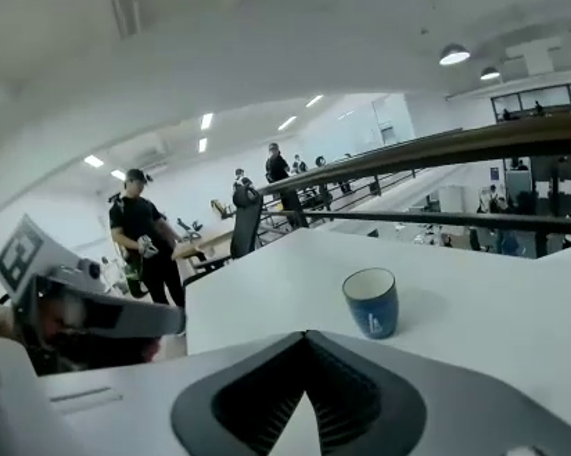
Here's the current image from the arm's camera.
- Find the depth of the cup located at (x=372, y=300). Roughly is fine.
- The depth is 247 millimeters.
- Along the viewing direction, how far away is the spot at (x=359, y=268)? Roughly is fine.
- About 483 millimeters from the camera.
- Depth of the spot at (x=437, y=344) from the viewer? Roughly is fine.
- About 219 millimeters from the camera.
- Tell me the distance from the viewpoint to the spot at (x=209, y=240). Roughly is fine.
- It's roughly 1802 millimeters from the lens.
